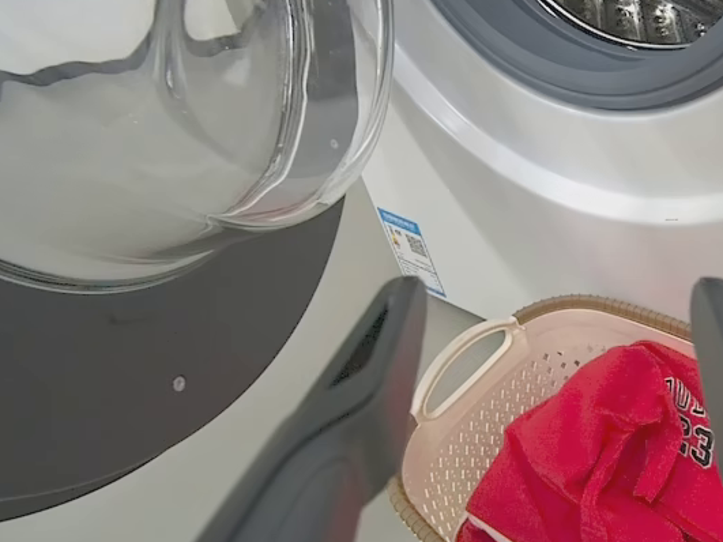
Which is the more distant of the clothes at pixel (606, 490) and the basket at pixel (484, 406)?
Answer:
basket
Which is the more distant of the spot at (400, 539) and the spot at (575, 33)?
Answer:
spot at (400, 539)
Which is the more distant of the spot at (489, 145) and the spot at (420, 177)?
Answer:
spot at (420, 177)
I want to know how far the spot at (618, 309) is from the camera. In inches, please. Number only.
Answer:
19.6
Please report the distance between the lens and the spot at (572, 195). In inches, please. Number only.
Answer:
19.0
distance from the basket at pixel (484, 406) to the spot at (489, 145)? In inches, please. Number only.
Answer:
8.1
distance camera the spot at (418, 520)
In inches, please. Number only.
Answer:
18.3
